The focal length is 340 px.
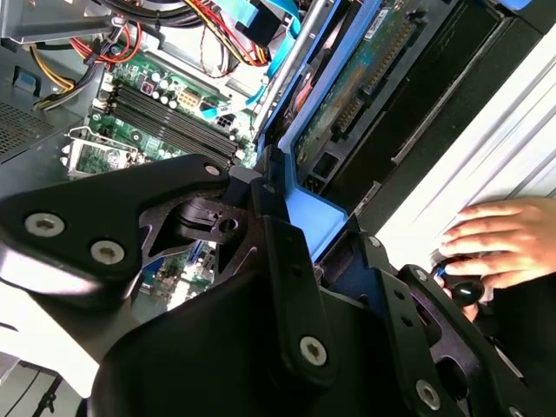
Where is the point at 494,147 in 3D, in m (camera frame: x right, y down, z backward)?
(0.241, -0.066, -0.376)

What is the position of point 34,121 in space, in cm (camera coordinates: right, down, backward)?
(-22.9, -8.1, -32.1)

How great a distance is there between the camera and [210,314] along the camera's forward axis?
0.230 feet

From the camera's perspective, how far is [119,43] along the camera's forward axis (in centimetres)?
31.8

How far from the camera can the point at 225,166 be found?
370 mm

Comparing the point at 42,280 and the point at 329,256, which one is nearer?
the point at 42,280

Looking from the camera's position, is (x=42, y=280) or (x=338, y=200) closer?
(x=42, y=280)

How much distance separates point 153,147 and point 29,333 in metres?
0.326

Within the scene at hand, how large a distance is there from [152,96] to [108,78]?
0.146 ft

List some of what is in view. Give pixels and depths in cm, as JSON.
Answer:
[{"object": "blue rail", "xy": [308, 218], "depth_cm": 13.2}]

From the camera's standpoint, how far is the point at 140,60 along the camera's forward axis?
0.326 m

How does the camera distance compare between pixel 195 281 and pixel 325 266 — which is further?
pixel 195 281

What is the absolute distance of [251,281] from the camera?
8.4cm

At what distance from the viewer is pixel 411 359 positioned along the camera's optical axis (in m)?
0.076

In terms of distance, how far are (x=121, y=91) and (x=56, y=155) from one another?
0.304 feet

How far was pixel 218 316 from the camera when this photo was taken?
0.232ft

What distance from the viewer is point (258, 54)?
281mm

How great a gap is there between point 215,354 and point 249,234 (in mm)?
43
